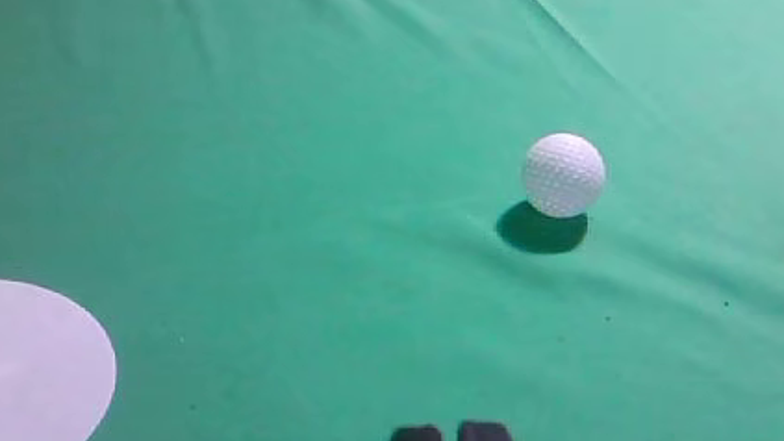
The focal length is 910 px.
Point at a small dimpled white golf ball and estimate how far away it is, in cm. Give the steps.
Location: (562, 165)
Edge pixels: (564, 134), (564, 217)
Apparent size = 217 - 134 = 83 px
Physical size: about 3.9 cm
Depth = focal length * physical size / apparent size = 910 * 3.9 / 83 = 42.8 cm
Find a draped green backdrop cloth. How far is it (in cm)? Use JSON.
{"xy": [249, 145], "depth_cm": 49.4}
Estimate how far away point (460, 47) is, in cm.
57.4
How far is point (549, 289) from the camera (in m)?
0.41
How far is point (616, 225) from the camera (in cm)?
44.0
